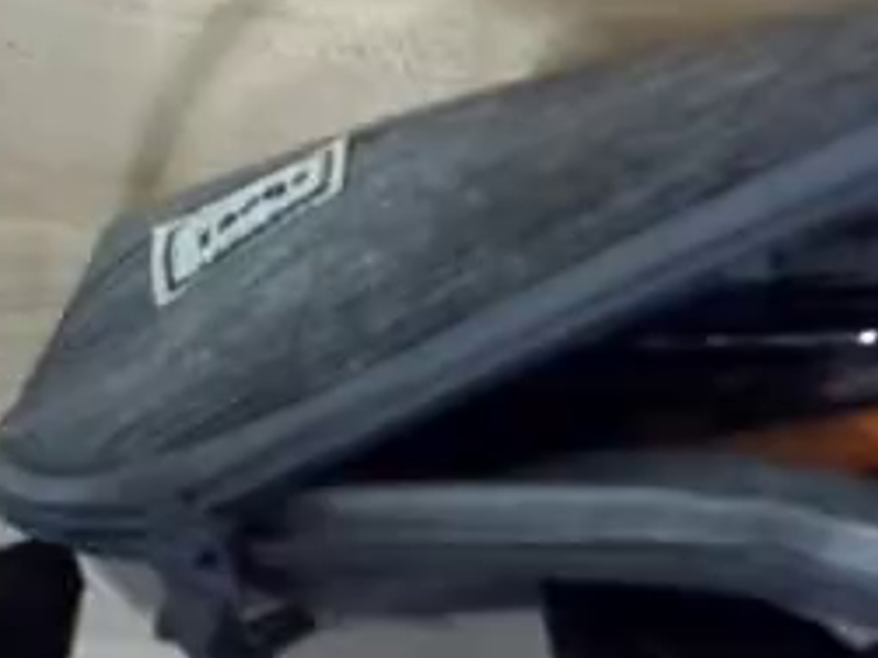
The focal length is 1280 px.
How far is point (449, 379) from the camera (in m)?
0.181
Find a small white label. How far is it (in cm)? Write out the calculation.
Pixel: (229, 222)
Opposite edges: (150, 274), (343, 147)
Size in the image = √((343 − 150)² + (274 − 147)²) = 231 px
True size ≈ 4.0 cm
Distance = focal length × true size / size in the image = 1280 × 4.0 / 231 = 22.2 cm
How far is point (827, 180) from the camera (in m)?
0.145
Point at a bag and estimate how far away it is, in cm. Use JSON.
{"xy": [344, 313], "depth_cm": 19.4}
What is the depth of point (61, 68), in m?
0.247
